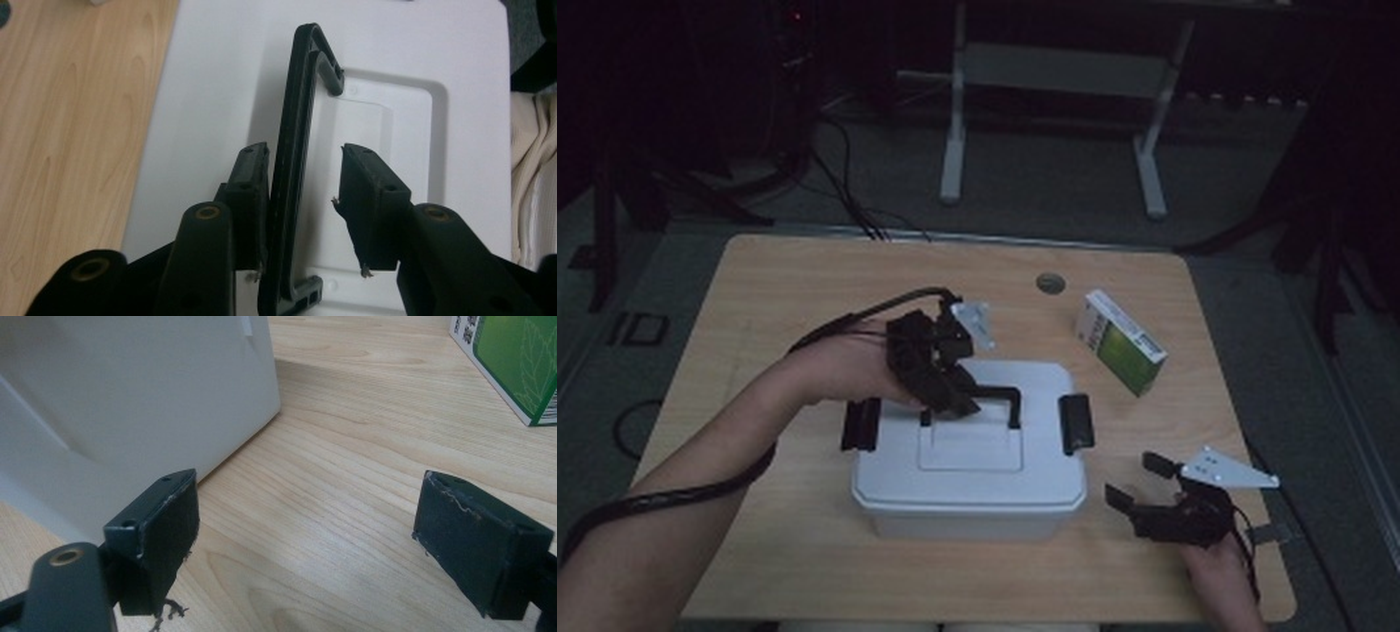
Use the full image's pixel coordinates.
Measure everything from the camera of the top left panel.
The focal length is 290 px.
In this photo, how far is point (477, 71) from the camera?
14.7 cm

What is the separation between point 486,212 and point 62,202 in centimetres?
33.0

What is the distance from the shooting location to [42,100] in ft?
0.936

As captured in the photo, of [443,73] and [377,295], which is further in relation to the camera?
[443,73]

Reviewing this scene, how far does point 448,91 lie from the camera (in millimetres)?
143

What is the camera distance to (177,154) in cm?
13.1

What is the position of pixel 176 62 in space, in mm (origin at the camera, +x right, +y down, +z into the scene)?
(-52, -48, 144)

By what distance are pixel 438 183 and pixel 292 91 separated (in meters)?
0.086

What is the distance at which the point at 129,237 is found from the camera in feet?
0.383

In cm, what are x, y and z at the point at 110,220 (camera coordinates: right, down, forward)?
(-15.7, 5.8, 26.6)

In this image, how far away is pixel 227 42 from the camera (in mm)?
146

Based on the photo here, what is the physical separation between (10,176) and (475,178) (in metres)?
0.376

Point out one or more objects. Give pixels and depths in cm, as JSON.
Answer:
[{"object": "raised handle", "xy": [293, 132], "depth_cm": 8.9}, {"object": "lid", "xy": [217, 99], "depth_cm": 14.0}]

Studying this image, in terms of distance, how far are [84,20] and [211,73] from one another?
0.847 feet

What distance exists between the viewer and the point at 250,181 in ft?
0.254

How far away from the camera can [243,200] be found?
73 mm

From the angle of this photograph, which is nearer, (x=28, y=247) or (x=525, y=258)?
(x=28, y=247)

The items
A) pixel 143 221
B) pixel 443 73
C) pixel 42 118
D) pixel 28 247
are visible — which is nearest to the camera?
pixel 143 221
